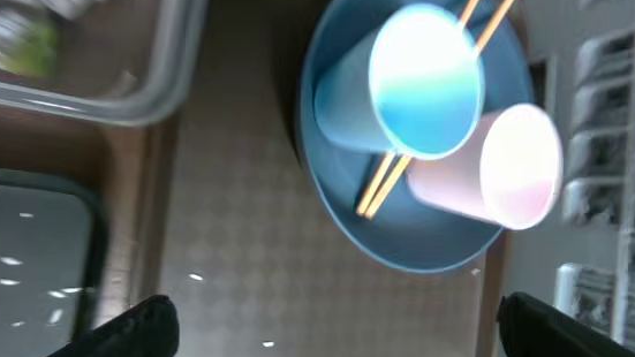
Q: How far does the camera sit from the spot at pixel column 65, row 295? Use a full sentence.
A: From where the picture was taken, the spot at pixel column 65, row 295 is about 8 in away.
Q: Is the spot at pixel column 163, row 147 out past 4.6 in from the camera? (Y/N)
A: Y
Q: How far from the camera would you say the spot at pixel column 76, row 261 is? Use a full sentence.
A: The spot at pixel column 76, row 261 lies at roughly 8 in from the camera.
